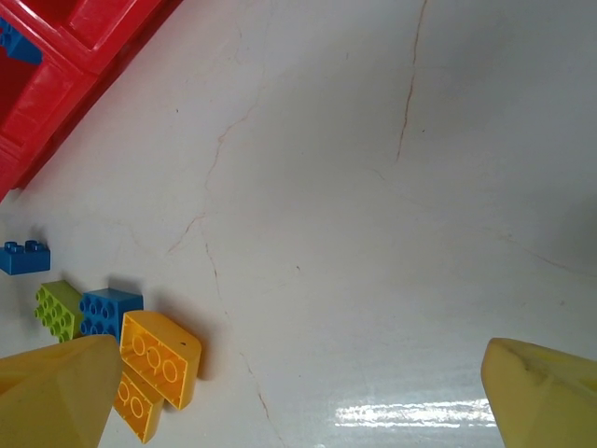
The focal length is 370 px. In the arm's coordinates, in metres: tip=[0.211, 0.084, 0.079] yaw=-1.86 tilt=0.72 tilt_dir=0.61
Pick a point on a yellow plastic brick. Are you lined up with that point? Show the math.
Yellow plastic brick: pixel (162, 352)
Spot straight below the gripper: (397, 300)
Gap right in the picture ≈ -0.130 m
Gap up in the picture ≈ -0.045 m
Picture right, in the arm's axes = (cos(yaw), sin(yaw)) = (cos(-1.86), sin(-1.86)) = (-0.285, -0.958)
Picture up, in the arm's axes = (-sin(yaw), cos(yaw)) = (0.958, -0.285)
Move = gap right × picture right + gap up × picture up = -0.130 × (-0.285, -0.958) + (-0.045) × (0.958, -0.285) = (-0.006, 0.137) m
New position = tip + move = (0.211, 0.084) + (-0.006, 0.137) = (0.205, 0.221) m
Length of the move = √((-0.006)² + 0.137²) = 0.137 m
Lined up (within 0.02 m)? 0.137 ≥ 0.02, so no
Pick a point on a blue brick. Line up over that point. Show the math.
Blue brick: pixel (28, 259)
Spot straight below the gripper: (397, 300)
Gap right in the picture ≈ -0.332 m
Gap up in the picture ≈ -0.007 m (measured in the arm's xy plane; from this camera angle, the point appears above the landing spot)
Picture right, in the arm's axes = (cos(yaw), sin(yaw)) = (cos(-1.86), sin(-1.86)) = (-0.285, -0.958)
Picture up, in the arm's axes = (-sin(yaw), cos(yaw)) = (0.958, -0.285)
Move = gap right × picture right + gap up × picture up = -0.332 × (-0.285, -0.958) + (-0.007) × (0.958, -0.285) = (0.088, 0.320) m
New position = tip + move = (0.211, 0.084) + (0.088, 0.320) = (0.299, 0.404) m
Length of the move = √(0.088² + 0.320²) = 0.332 m
Lined up already (within 0.02 m)? 0.332 ≥ 0.02, so no
